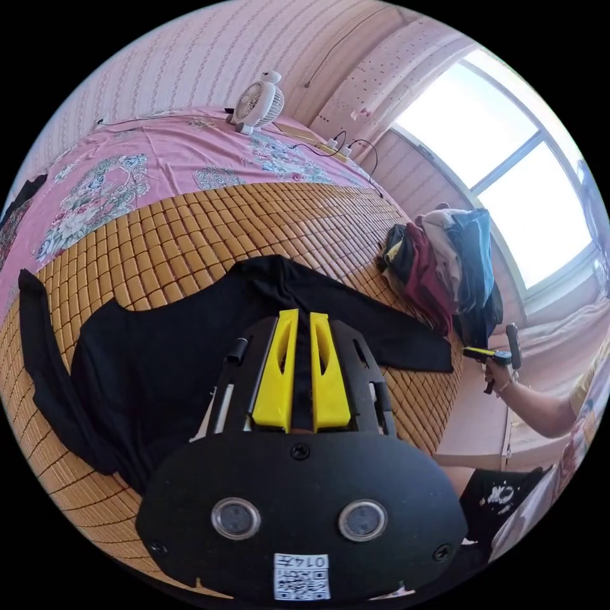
Q: Say which is more distant from the camera: the woven mat at (190, 236) or the black long sleeve at (164, 362).
A: The woven mat
Q: Depth-wise, how much farther is the surface at (460, 259) than the surface at (397, 417)?
A: 5.4 centimeters
Q: How much farther than the surface at (170, 419) is the surface at (230, 253) from the camera?
A: 14.7 centimeters
Q: What distance is the surface at (182, 418) from the camera at?
A: 18.3 centimeters
Q: The surface at (204, 370): more than 50 centimeters from the lens or not?
A: No
Q: What's the z-distance of the surface at (358, 403) from the camera?
A: 6.6 centimeters
Q: How far is the woven mat at (190, 236) from the black long sleeve at (164, 362)?
A: 24.2 centimeters
Q: Can you estimate how far the surface at (397, 417) is from the surface at (182, 418)?
A: 43.1 centimeters
